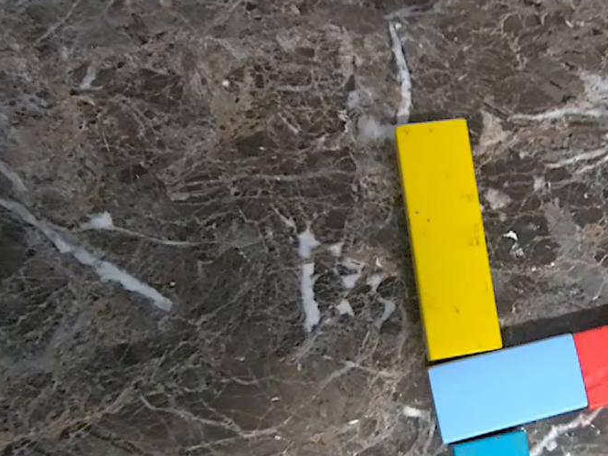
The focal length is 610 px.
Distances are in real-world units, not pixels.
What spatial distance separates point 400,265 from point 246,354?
0.228 ft

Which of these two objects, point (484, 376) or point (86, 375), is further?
point (86, 375)

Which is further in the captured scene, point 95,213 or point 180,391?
point 95,213

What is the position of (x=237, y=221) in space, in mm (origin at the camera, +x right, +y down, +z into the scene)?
(-24, -1, 271)

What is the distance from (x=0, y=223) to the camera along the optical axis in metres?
0.28

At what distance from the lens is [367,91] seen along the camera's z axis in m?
0.28

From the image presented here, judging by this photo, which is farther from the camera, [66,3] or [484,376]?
[66,3]

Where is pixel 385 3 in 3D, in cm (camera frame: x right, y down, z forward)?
(3.8, -9.1, 28.6)

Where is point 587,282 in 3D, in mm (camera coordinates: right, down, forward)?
(120, 20, 243)

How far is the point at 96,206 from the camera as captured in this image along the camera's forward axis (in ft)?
0.92

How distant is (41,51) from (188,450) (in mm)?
161

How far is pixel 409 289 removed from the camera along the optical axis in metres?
0.25

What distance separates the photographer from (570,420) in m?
0.23

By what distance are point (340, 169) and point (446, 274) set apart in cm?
6.3

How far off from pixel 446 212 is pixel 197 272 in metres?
0.10

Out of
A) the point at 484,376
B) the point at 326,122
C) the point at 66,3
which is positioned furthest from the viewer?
the point at 66,3

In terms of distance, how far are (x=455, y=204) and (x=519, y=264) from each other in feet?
0.12

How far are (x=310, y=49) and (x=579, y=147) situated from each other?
0.12 meters

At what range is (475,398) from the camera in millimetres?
224

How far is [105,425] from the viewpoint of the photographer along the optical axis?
10.16 inches

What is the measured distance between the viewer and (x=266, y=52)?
28.7cm

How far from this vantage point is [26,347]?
27.0 cm

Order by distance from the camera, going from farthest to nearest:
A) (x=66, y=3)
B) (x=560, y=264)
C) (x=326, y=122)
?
1. (x=66, y=3)
2. (x=326, y=122)
3. (x=560, y=264)
